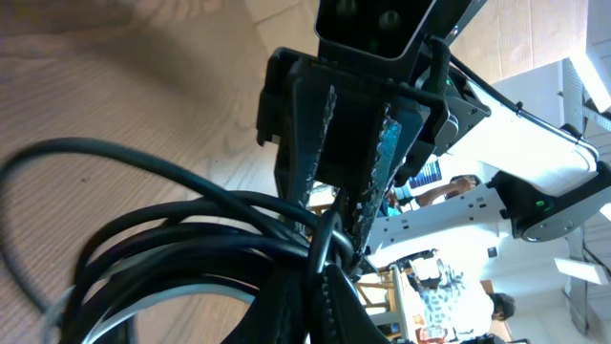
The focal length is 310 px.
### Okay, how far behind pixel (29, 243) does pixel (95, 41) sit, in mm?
108

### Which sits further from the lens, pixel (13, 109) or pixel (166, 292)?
pixel (13, 109)

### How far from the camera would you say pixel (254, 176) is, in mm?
572

